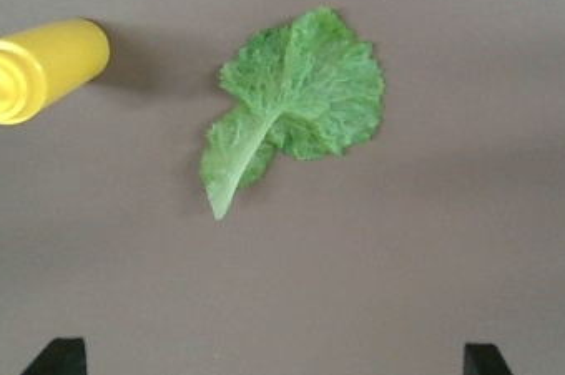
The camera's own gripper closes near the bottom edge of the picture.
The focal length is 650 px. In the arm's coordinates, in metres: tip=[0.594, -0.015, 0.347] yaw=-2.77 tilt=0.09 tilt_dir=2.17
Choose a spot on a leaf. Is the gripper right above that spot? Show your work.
Leaf: at (306, 83)
Spot straight below the gripper: (294, 113)
Offset right in the image ~ 0.009 m
Offset up in the image ~ 0.022 m
Image right, in the arm's axes = (cos(yaw), sin(yaw)) = (cos(-2.77), sin(-2.77)) = (-0.932, -0.363)
Image up, in the arm's axes = (-sin(yaw), cos(yaw)) = (0.363, -0.932)
Move = offset right * image right + offset up * image up = 0.009 * (-0.932, -0.363) + 0.022 * (0.363, -0.932) = (0.000, -0.024) m
Target = tip + move = (0.594, -0.015) + (0.000, -0.024) = (0.594, -0.039) m
Length of the move = sqrt(0.000**2 + (-0.024)**2) = 0.024 m
Lined up (within 0.02 m)? 0.024 >= 0.02, so no
